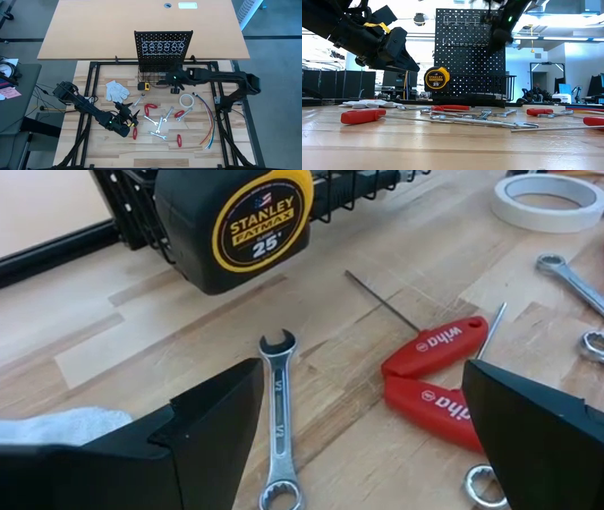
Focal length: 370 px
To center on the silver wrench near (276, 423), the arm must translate left.
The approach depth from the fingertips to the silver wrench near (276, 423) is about 8 cm.
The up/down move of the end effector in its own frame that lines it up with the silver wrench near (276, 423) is 8 cm down.
